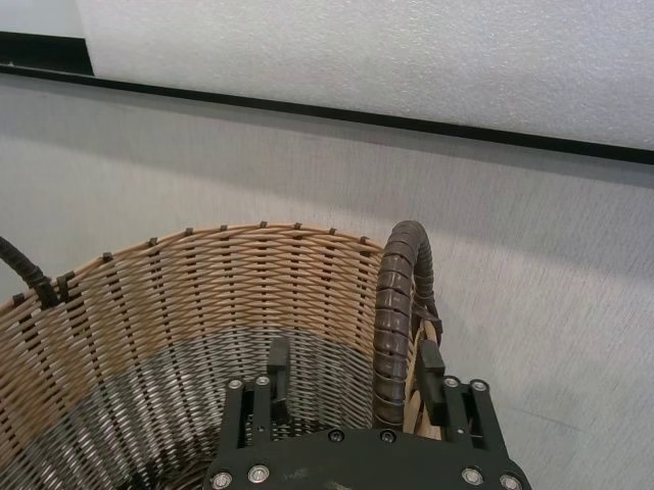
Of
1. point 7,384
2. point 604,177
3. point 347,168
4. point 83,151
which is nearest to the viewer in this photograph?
point 7,384

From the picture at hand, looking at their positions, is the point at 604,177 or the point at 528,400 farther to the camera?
the point at 528,400

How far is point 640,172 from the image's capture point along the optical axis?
352 millimetres

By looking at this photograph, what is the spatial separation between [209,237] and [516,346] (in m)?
0.38

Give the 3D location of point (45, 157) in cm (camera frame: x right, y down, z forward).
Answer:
(-49.7, -15.8, 70.4)

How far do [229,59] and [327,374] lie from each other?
1.199 ft

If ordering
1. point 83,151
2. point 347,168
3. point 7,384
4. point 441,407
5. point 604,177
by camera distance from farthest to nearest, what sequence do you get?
point 83,151, point 347,168, point 604,177, point 7,384, point 441,407

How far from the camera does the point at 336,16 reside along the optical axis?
15.00 inches

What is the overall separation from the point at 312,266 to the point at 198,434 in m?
0.22

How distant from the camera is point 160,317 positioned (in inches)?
15.35

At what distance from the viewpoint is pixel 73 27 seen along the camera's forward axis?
52.2 centimetres

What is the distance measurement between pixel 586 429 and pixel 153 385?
0.51m

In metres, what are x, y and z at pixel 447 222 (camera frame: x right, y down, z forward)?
(0.134, -0.028, 0.451)

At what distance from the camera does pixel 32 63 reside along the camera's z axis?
0.59 m

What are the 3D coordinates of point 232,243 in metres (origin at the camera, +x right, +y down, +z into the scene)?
(-0.095, -0.004, 0.404)

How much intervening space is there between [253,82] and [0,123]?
559mm

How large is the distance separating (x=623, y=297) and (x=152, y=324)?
0.47 meters

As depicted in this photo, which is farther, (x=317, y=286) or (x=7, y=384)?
(x=317, y=286)

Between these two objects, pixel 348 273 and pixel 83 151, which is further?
pixel 83 151

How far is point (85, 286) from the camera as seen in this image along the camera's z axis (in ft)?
1.08

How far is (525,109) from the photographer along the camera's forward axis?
1.150 ft

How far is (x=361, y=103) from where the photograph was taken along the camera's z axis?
0.41 meters

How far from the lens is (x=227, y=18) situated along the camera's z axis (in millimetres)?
429
